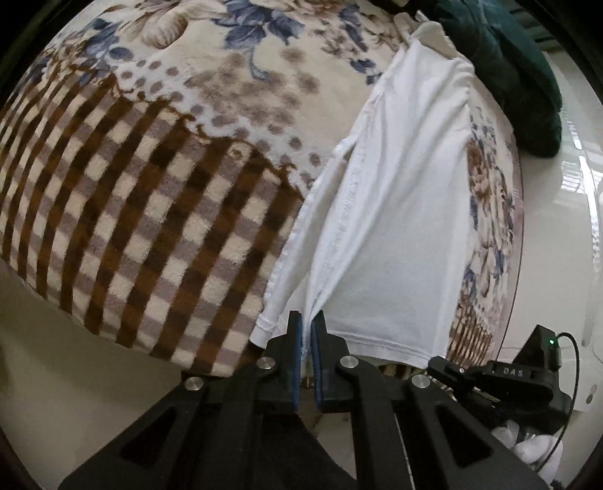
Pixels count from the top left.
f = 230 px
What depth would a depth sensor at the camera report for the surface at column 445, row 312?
21.4 centimeters
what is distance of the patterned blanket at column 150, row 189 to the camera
10.8 centimeters
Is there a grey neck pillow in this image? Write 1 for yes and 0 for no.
0
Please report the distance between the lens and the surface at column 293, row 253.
13.7 centimeters
